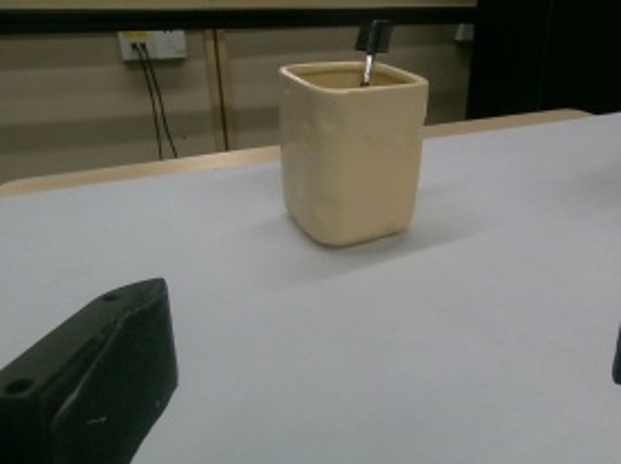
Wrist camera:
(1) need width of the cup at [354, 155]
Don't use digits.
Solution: Four inches
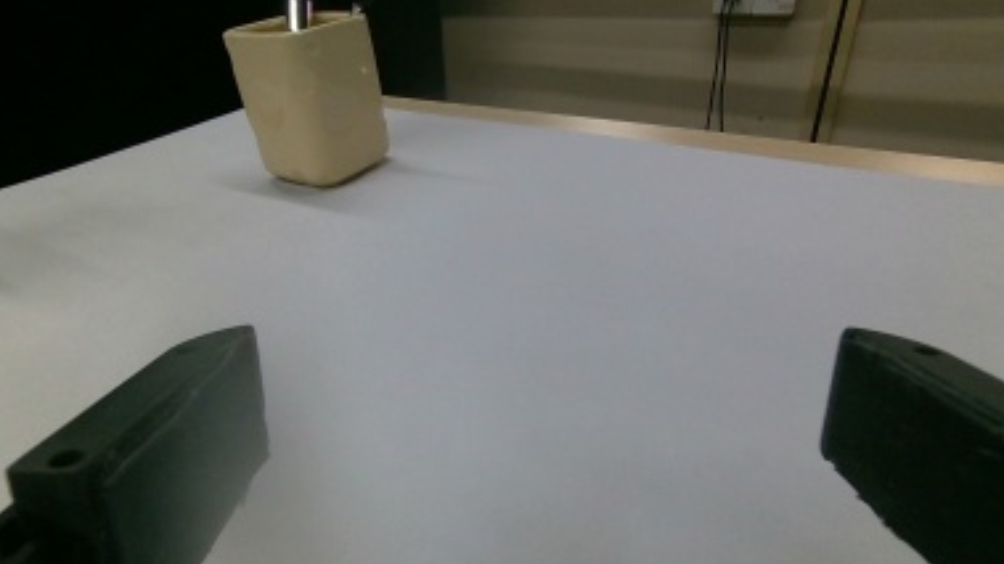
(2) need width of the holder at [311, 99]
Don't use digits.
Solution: Four inches
